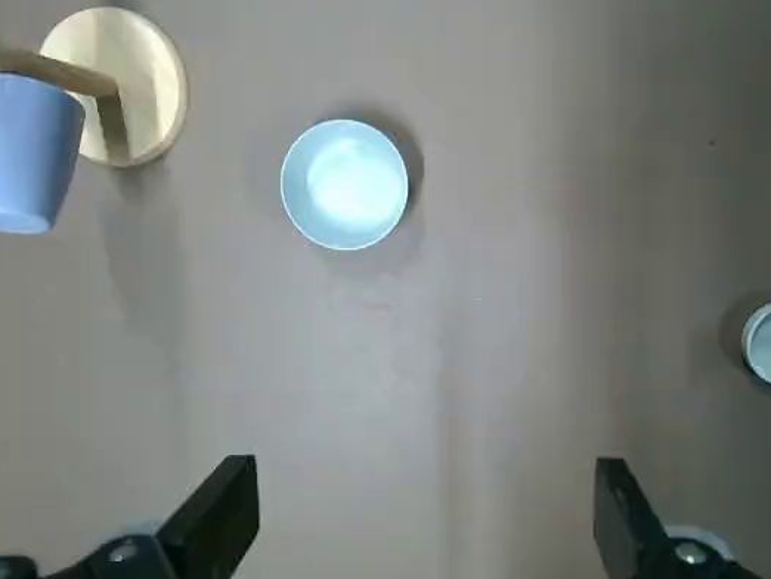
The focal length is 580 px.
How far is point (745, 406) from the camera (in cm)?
59.0
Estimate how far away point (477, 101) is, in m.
0.555
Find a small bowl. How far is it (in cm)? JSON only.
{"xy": [344, 176], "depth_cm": 56.8}
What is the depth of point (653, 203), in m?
0.561
